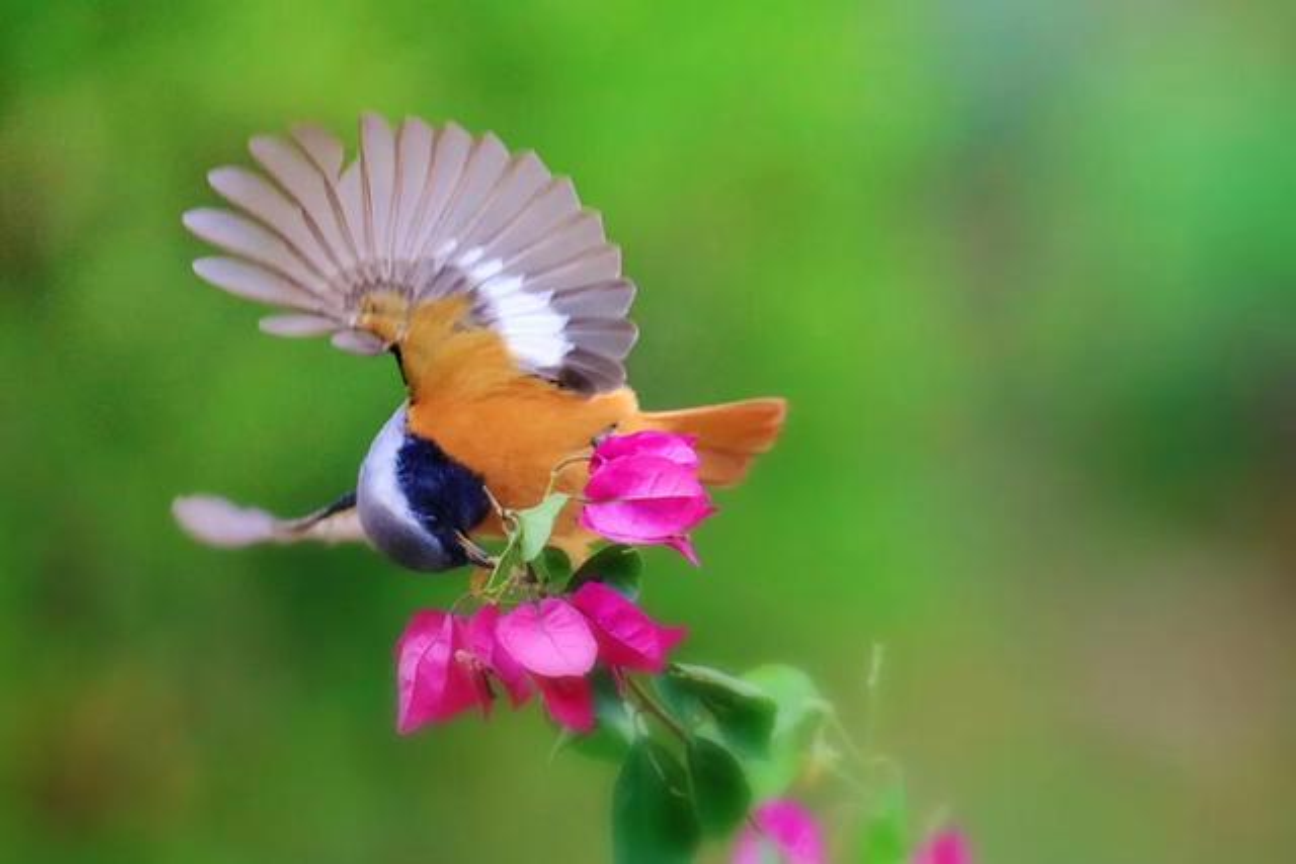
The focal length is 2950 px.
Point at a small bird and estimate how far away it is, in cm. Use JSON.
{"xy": [448, 332], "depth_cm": 65.0}
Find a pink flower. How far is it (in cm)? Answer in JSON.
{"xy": [646, 490], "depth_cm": 58.4}
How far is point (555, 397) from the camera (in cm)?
66.1
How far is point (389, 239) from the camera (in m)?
0.63
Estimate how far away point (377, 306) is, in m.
0.63
